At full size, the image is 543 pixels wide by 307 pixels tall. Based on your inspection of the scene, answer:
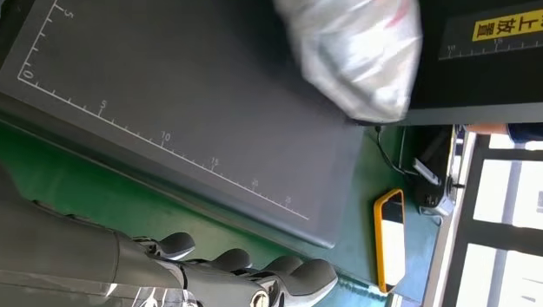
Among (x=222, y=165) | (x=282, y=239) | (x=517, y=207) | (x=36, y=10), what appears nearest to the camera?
(x=36, y=10)

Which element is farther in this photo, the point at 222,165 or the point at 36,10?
the point at 222,165

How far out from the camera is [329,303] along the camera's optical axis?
55.2cm

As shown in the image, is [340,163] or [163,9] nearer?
[163,9]

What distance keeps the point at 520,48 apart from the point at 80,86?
34.1 centimetres

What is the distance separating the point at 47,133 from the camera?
9.00 inches

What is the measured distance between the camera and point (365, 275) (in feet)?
1.875

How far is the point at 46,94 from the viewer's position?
21.1 cm

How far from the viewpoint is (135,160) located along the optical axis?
0.258 m

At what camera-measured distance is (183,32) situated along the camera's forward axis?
27.8cm

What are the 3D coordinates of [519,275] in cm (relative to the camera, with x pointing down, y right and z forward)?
(89.1, 179.3, 296.2)

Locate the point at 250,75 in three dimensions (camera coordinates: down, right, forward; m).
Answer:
(-0.066, -0.018, 0.328)

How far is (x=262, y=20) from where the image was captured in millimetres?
336

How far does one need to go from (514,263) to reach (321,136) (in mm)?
3251

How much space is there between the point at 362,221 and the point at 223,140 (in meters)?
0.315

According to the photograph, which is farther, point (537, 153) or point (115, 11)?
point (537, 153)

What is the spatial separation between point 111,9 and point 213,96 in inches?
3.77

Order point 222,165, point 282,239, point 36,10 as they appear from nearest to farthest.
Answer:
point 36,10 < point 222,165 < point 282,239

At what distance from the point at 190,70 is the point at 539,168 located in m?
3.639

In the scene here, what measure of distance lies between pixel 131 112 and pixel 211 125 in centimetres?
6.8

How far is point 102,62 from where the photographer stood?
9.24 inches

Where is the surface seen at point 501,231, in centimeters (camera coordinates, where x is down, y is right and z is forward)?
(61.0, 178.9, 317.6)

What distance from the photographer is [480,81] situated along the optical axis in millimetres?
351
